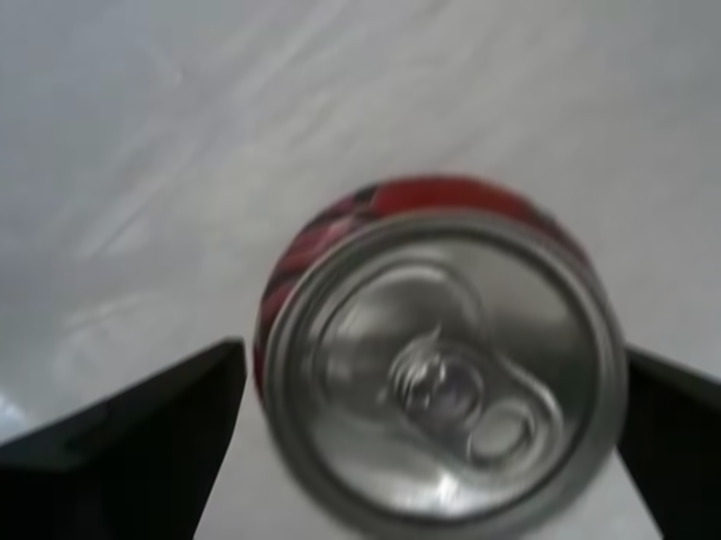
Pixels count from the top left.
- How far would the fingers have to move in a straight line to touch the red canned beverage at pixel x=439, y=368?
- 30mm
